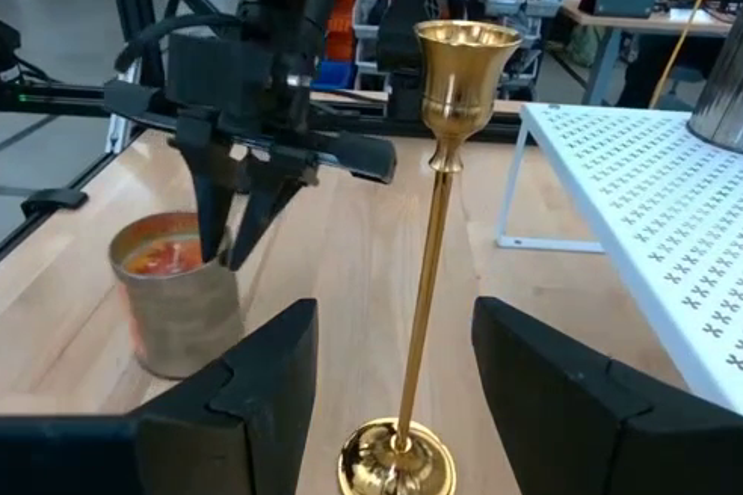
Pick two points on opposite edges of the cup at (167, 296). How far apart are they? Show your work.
Physical size: about 6.6 cm
Endpoints: (128, 307), (235, 278)
Size in pixels = sqrt((235 - 128)^2 + (307 - 278)^2) = 111 px
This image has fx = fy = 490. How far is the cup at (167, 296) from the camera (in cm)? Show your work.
Distance from the camera = focal length * physical size / size in pixels = 490 * 6.6 / 111 = 29.1 cm
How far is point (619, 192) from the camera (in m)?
0.281
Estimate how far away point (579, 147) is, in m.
0.335
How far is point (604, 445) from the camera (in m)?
0.060
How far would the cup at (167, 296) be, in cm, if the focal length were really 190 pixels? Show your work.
Distance from the camera = focal length * physical size / size in pixels = 190 * 6.6 / 111 = 11.3 cm
